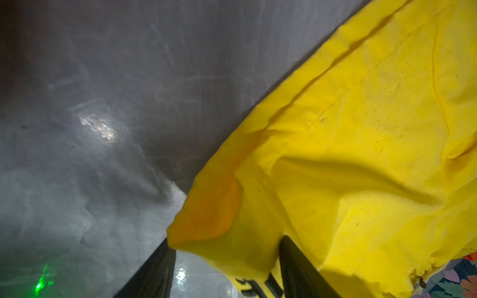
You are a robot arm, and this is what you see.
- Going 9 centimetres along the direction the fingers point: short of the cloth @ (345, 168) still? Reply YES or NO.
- NO
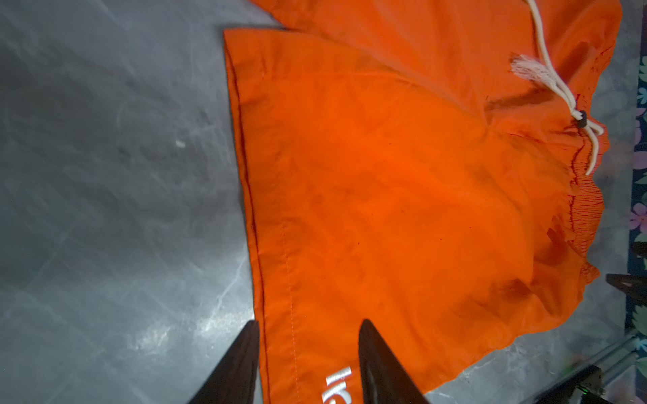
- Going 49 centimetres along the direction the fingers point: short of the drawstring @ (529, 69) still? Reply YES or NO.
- NO
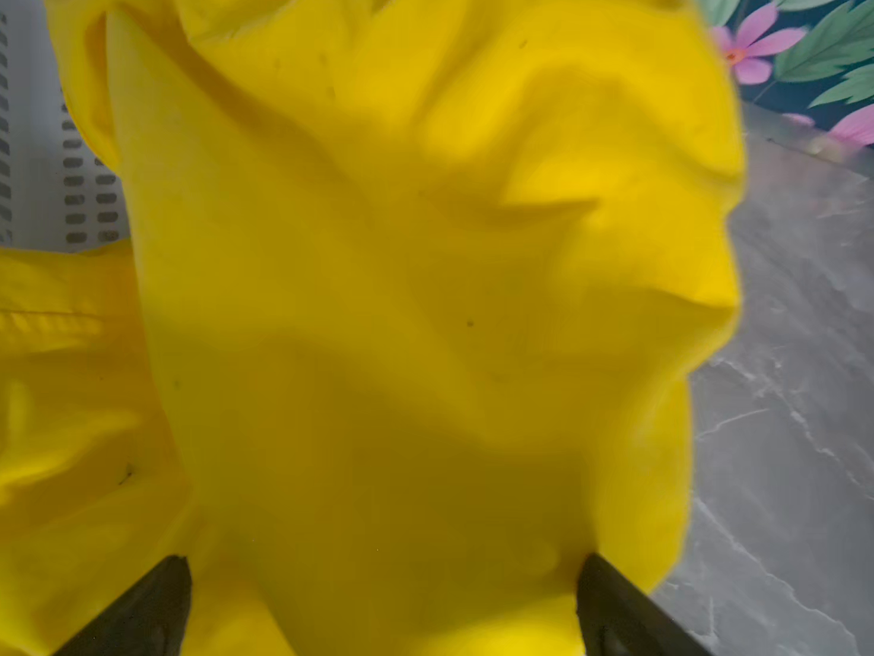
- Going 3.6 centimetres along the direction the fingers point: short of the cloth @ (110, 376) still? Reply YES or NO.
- YES
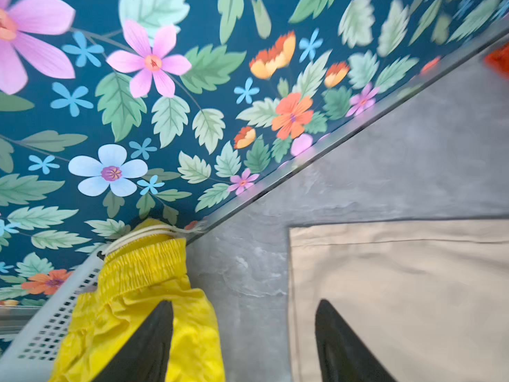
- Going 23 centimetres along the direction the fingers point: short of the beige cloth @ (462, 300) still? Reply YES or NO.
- NO
